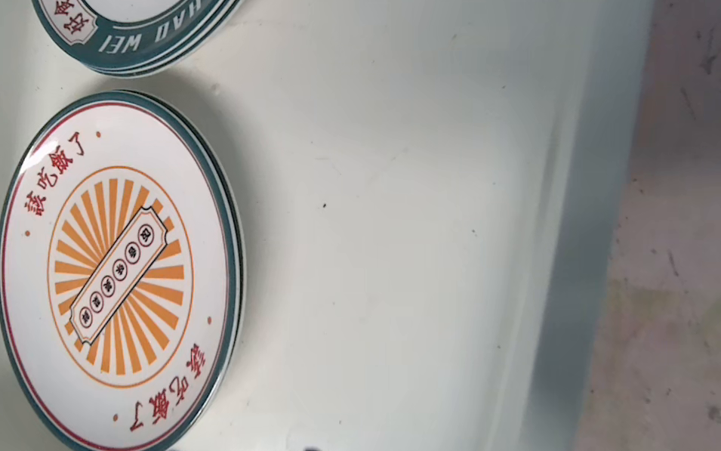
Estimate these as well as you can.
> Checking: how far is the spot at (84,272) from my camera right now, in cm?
26.1 cm.
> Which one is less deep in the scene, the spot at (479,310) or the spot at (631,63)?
The spot at (631,63).
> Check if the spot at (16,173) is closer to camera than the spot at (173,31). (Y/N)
N.
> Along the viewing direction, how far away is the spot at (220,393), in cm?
25.0 cm.
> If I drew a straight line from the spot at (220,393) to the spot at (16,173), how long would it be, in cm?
17.2 cm.
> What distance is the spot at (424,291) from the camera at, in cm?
21.8 cm.
